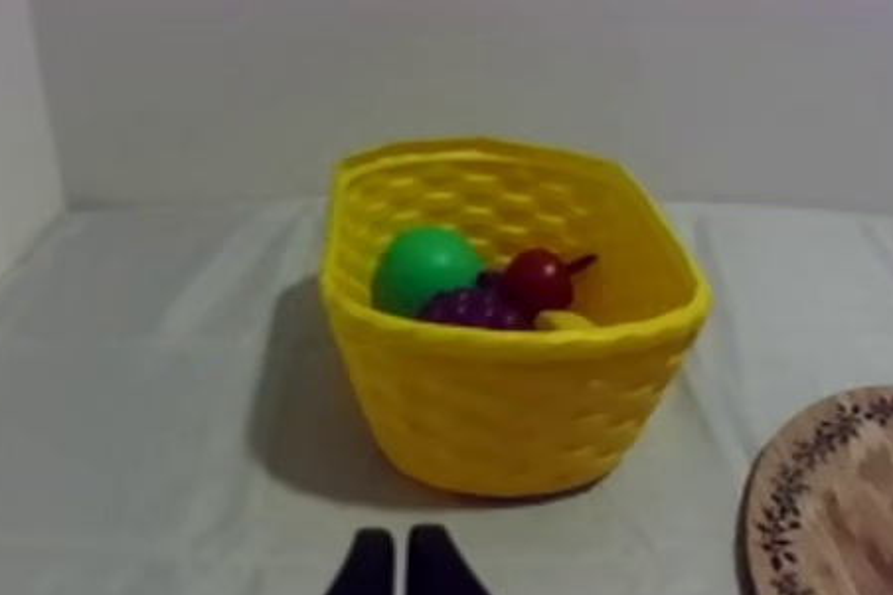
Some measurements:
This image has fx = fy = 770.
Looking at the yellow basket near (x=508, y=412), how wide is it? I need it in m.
I'd estimate 0.169 m.
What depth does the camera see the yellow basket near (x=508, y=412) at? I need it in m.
0.341 m or so.
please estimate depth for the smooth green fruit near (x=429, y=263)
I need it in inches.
Maybe 18.4 in.
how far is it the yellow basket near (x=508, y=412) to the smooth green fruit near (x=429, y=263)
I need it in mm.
About 154 mm, straight-line.
